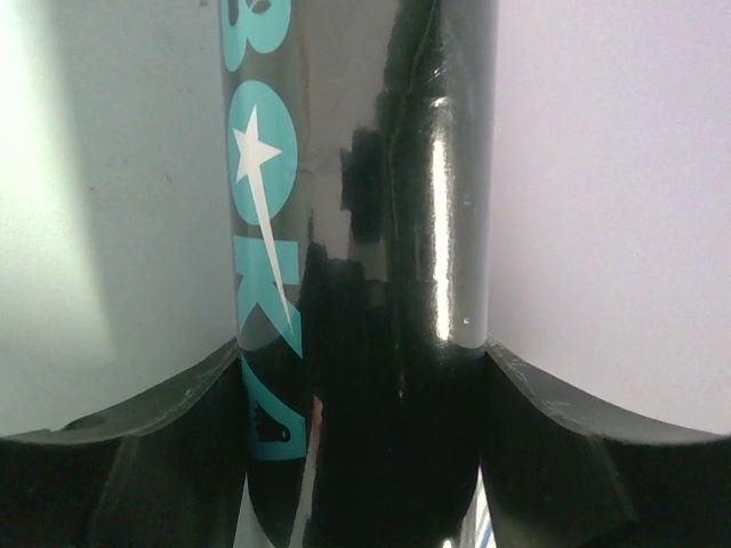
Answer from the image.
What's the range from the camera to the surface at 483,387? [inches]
It's roughly 4.6in from the lens.
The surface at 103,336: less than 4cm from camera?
nope
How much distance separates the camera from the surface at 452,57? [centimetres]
About 9.3cm.
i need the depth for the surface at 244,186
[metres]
The surface at 244,186 sits about 0.098m away.
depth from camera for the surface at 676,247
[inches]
It's roughly 12.1in from the lens.
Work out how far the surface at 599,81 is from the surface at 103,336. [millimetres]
Best guess: 303mm.
